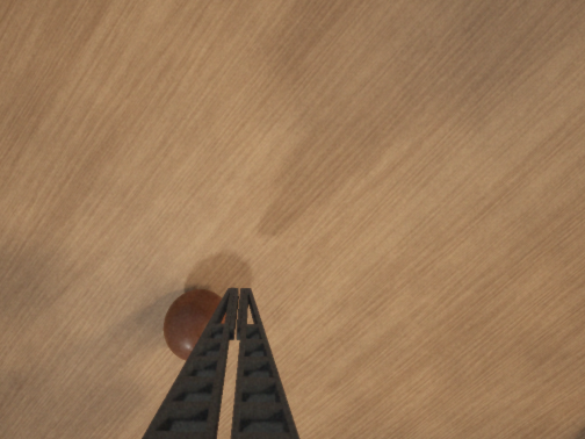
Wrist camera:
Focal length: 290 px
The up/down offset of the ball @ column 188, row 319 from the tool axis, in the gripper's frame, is 15mm down.
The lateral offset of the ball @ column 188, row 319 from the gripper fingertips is 27mm left.
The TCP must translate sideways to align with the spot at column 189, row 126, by 29mm left.
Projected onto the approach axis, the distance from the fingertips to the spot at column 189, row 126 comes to 36mm.
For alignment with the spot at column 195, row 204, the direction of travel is left.
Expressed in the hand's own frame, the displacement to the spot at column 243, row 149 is 1mm right, 70mm up and 36mm forward.
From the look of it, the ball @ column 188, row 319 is 152mm from the camera.
